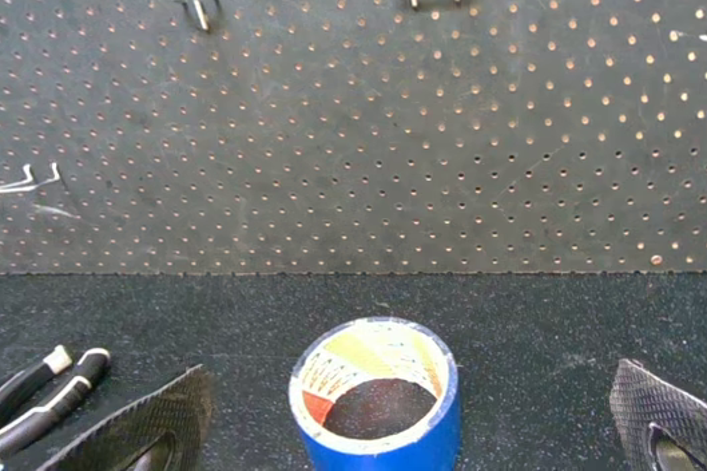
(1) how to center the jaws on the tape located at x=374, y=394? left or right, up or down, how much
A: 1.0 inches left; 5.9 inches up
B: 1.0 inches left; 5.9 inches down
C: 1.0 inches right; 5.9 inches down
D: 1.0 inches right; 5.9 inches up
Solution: B
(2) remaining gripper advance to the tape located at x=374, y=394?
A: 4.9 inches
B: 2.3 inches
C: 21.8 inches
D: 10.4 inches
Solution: A
